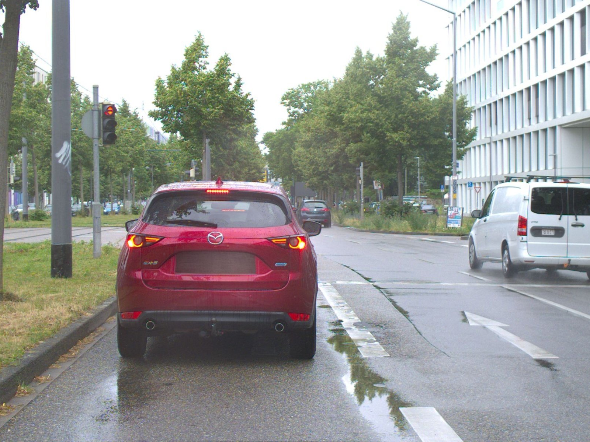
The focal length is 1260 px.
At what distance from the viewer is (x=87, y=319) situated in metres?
13.7

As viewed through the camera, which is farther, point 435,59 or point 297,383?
point 435,59

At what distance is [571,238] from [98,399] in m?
14.7

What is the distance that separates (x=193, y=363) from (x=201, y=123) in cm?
5974

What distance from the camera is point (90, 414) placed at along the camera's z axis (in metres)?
8.89

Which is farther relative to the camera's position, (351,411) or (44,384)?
(44,384)

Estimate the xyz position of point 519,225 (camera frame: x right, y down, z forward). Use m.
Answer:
(4.26, 0.09, 24.02)

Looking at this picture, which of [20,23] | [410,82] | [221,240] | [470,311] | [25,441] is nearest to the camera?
[25,441]

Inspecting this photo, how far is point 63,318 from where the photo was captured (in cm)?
1340

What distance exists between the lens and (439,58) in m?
69.4

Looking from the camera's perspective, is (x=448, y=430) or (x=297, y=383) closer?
(x=448, y=430)

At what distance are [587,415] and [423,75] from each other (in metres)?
60.4

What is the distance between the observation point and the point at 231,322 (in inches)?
430

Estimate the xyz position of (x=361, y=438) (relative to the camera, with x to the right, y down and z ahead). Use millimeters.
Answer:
(423, 1382, 8094)

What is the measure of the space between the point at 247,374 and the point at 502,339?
4.16 m

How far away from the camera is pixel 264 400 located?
31.1 feet

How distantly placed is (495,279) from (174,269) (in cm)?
1352

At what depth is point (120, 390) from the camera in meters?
11.1

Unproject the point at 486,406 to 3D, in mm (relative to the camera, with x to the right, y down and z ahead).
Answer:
(1440, 1380, 9508)

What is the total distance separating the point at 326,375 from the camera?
10.9 metres

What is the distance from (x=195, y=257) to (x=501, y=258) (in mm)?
15557

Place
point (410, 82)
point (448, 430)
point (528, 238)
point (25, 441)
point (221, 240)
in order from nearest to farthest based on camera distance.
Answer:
1. point (25, 441)
2. point (448, 430)
3. point (221, 240)
4. point (528, 238)
5. point (410, 82)

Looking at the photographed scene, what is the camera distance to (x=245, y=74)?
232ft
